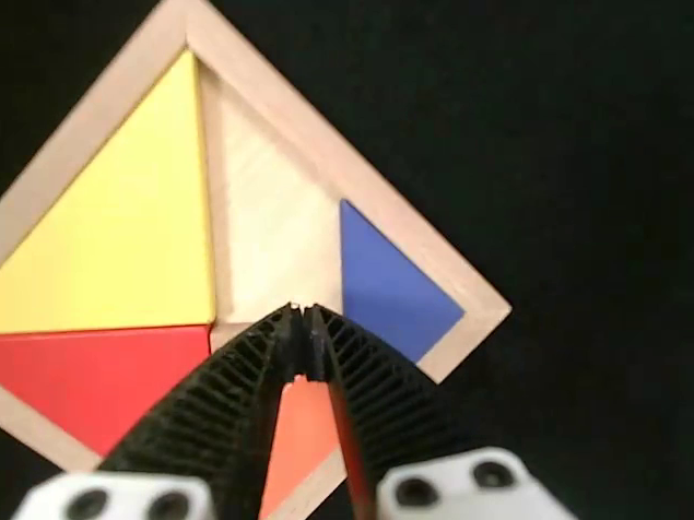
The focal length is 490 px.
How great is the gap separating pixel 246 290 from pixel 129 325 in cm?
3.2

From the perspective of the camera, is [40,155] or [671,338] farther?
[671,338]

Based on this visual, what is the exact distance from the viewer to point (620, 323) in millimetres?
162

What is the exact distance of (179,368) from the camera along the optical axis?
13.9 centimetres

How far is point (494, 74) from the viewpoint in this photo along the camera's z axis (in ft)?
0.457

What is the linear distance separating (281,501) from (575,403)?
10.0 cm

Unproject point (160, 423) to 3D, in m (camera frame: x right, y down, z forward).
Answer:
(-0.033, 0.029, 0.089)

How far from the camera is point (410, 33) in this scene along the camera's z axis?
5.28 inches

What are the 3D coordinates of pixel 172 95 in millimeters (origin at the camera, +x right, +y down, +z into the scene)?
(-45, -42, 126)

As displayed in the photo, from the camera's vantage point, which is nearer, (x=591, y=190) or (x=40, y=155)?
(x=40, y=155)

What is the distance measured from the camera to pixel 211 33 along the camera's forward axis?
125 mm

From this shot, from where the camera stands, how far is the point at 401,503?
75 millimetres

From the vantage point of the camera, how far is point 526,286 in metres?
0.155

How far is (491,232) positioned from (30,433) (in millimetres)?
145

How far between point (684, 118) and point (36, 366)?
199 mm

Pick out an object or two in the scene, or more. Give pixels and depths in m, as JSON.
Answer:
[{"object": "yellow triangle", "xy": [117, 238], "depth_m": 0.131}]

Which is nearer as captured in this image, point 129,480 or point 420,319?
point 129,480

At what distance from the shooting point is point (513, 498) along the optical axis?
0.074m
